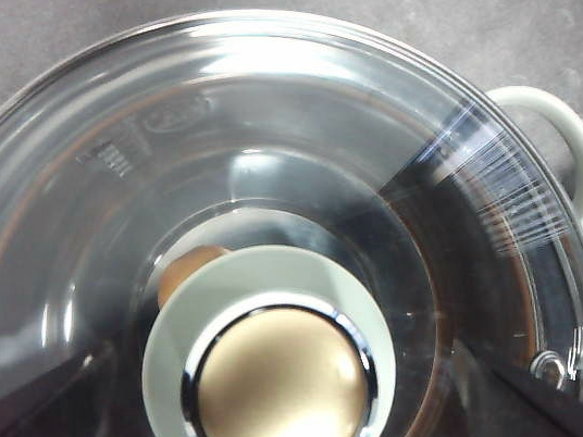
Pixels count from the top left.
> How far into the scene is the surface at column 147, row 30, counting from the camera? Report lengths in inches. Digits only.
6.8
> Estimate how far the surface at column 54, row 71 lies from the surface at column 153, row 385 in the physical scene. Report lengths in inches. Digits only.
4.3
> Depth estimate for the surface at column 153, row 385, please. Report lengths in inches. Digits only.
5.3
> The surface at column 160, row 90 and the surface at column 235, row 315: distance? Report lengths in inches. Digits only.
4.1
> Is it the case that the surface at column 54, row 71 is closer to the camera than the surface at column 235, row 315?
no
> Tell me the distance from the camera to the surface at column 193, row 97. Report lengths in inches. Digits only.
7.6
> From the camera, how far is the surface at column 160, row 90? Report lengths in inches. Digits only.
7.2
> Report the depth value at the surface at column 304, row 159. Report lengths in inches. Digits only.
10.0
